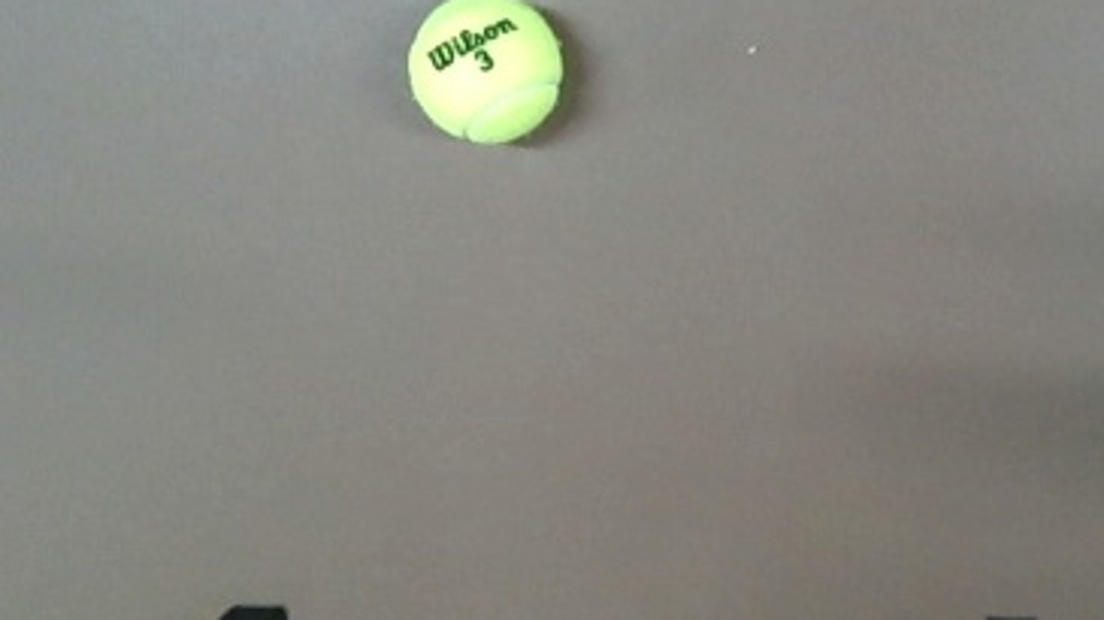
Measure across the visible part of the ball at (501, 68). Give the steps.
Physical span ≈ 6.7 cm
Endpoints: (409, 68), (561, 68)
Span in pixels = 561 - 409 = 152 px
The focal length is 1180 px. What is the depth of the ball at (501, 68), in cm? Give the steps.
Depth = focal length · physical span / span in pixels = 1180 · 6.7 / 152 = 52.0 cm
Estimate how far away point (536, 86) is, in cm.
52.6
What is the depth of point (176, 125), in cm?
58.5
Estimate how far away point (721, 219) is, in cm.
58.0
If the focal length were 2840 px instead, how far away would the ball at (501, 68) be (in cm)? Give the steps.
Depth = focal length · physical span / span in pixels = 2840 · 6.7 / 152 = 125.2 cm
